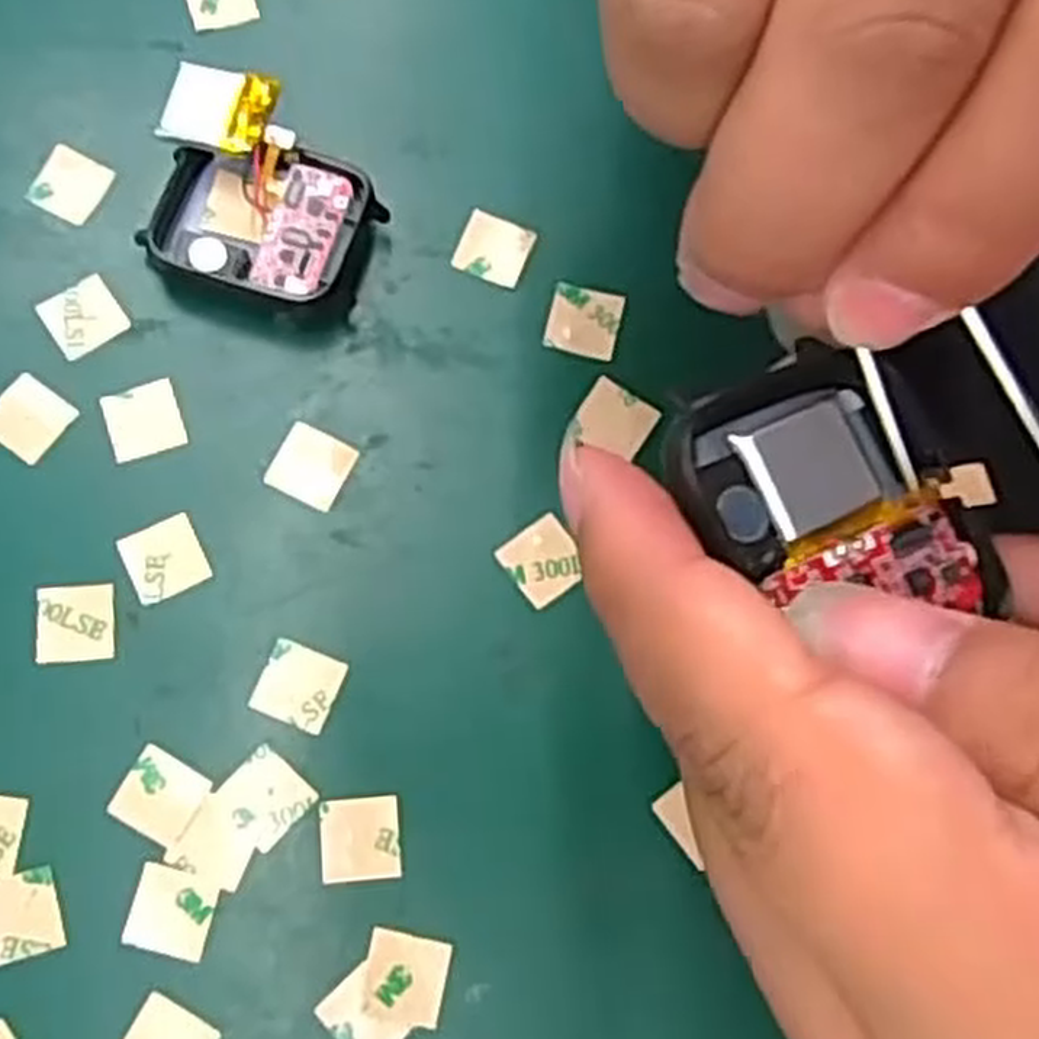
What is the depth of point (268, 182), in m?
0.243
